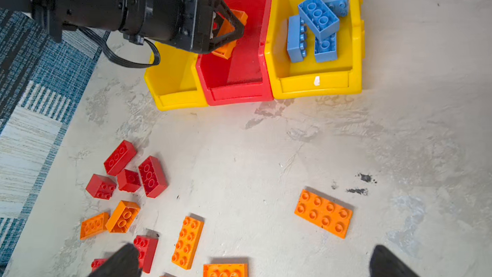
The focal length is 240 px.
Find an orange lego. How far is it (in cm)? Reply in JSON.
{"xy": [315, 209], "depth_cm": 29.4}
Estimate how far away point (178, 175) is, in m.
0.421
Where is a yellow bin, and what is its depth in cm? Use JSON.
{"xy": [301, 79], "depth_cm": 32.5}
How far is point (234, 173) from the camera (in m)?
0.372
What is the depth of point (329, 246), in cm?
28.1
